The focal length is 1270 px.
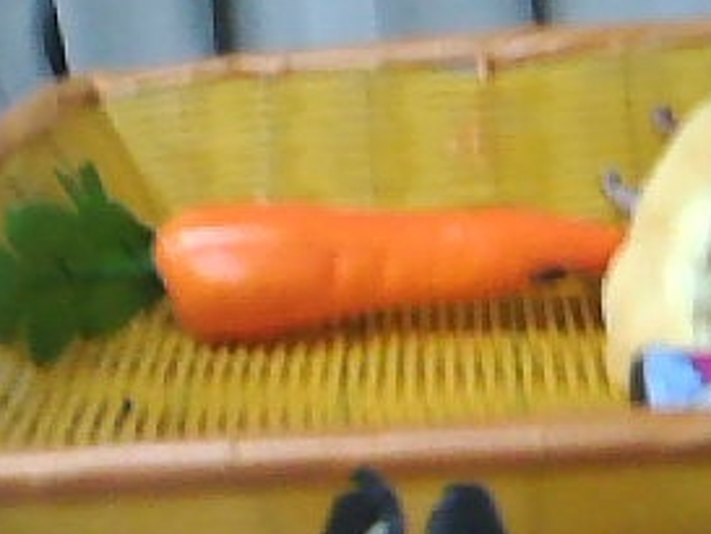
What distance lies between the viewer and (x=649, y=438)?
7.32 inches

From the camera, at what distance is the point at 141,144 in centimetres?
46.1

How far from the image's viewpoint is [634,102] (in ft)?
1.43

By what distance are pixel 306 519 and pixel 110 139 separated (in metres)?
0.27

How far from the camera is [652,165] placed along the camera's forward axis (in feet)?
1.43

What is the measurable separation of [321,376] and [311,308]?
0.068ft

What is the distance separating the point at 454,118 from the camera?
44.6 cm

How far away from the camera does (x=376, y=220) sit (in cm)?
36.7

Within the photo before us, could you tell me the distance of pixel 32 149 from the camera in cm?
40.8

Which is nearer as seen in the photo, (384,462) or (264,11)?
(384,462)

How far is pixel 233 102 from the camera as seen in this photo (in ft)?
1.50

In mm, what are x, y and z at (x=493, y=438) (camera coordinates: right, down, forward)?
(21, 26, 190)

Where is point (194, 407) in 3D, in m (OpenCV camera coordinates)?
(-0.043, 0.037, 0.340)

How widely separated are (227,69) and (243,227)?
0.12m

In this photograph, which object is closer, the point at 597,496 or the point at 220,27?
the point at 597,496

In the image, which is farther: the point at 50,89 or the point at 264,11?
the point at 264,11

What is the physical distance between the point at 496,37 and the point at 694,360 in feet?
0.75

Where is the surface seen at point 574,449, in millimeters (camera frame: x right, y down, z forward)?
(32, 27, 188)

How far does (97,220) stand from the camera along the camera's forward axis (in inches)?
14.44

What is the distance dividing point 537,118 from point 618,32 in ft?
0.13

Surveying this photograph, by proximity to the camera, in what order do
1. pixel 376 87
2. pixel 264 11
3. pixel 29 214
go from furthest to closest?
1. pixel 264 11
2. pixel 376 87
3. pixel 29 214

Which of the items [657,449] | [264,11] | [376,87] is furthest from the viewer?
[264,11]

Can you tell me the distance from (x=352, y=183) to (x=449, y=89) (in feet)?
0.16
